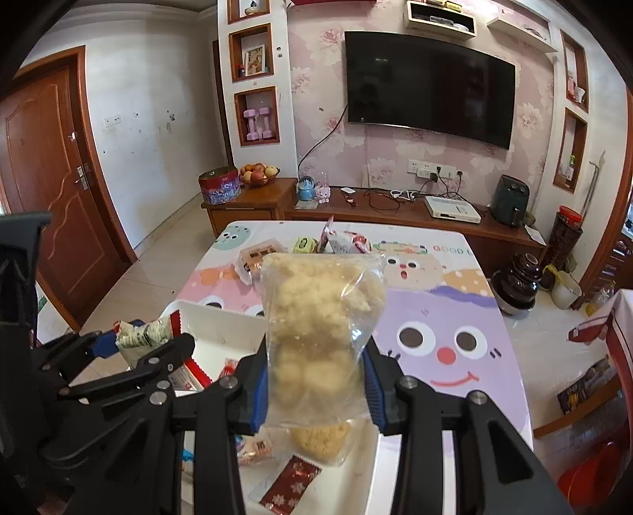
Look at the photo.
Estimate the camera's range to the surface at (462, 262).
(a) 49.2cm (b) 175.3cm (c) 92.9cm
a
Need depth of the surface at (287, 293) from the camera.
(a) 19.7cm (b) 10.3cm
b
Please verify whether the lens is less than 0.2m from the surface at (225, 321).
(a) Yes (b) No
b
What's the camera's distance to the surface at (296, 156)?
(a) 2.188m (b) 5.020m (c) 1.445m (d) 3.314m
c
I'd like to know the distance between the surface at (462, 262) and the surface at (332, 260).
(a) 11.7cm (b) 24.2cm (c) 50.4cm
c
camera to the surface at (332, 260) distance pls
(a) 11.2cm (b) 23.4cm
a
